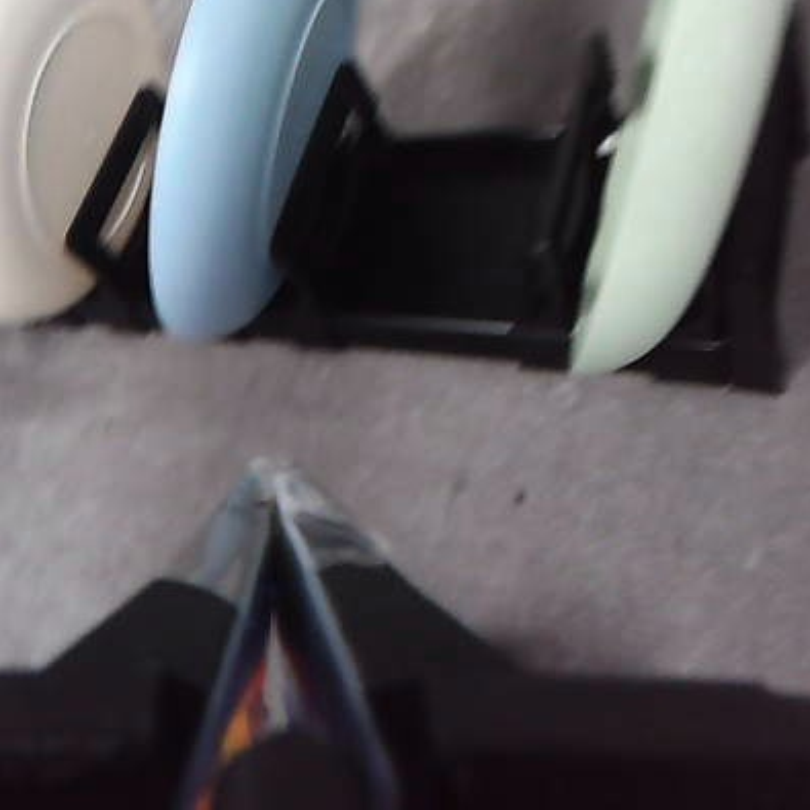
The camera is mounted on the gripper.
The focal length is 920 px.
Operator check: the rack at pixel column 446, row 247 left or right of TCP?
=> right
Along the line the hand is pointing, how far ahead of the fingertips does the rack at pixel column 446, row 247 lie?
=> 29.3 centimetres
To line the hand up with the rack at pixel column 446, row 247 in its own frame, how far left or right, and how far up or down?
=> 7.9 centimetres to the right, then 5.2 centimetres down
